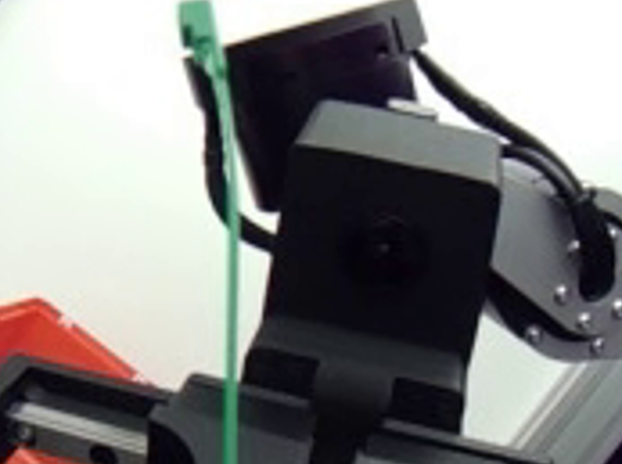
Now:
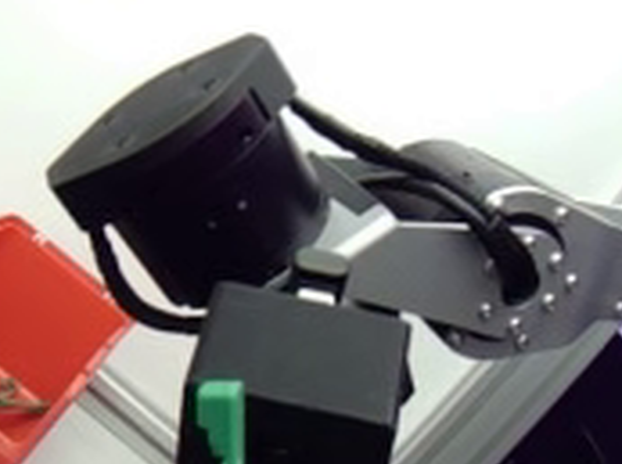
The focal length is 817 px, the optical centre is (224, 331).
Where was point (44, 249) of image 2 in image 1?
[71, 333]
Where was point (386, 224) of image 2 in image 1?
moved
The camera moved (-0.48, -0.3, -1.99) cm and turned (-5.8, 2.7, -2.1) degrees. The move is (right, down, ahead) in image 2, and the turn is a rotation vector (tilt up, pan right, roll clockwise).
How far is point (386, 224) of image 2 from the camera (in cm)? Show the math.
Match in image 1: it moved, so can't triangulate
Depth by eye ≈ 22.2 cm
